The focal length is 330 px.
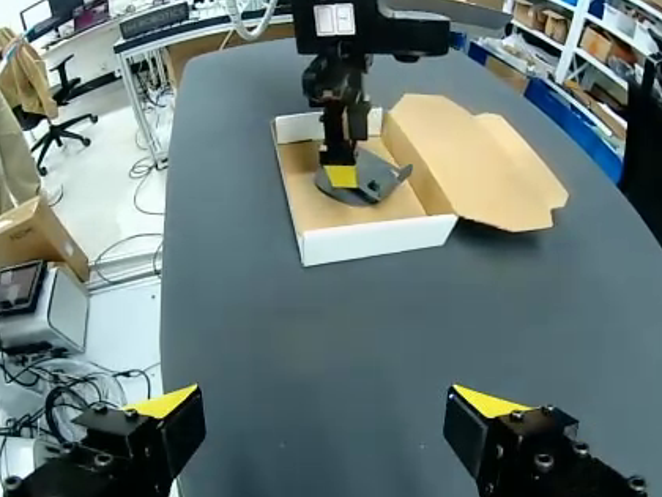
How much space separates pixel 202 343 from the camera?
9.38 inches

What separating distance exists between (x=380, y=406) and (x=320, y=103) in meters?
0.23

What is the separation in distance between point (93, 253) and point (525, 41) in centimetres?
383.8

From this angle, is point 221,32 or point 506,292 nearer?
point 506,292

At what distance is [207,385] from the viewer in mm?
217

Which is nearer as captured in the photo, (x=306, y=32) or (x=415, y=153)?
(x=306, y=32)

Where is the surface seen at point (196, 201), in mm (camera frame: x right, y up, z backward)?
(-145, 53, -335)

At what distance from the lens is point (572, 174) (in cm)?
42.0

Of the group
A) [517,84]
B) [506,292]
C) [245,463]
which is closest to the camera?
[245,463]

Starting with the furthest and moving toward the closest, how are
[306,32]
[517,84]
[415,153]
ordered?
[517,84], [415,153], [306,32]

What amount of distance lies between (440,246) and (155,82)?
9.273ft

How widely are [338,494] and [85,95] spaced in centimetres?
393.0

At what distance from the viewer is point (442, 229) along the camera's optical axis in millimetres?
292

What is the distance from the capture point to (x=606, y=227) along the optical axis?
34.9 centimetres

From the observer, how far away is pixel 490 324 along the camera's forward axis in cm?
25.7

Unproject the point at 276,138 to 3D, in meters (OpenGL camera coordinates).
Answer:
(-0.068, 0.140, -0.400)

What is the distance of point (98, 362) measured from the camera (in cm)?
83.9

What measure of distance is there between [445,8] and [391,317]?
2.24 metres

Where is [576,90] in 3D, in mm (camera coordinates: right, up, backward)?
(1975, 1340, -1925)

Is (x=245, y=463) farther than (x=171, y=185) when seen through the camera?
No

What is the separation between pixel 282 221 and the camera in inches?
12.56

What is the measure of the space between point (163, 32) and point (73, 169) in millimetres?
1232

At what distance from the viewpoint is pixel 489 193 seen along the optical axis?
31.1 centimetres
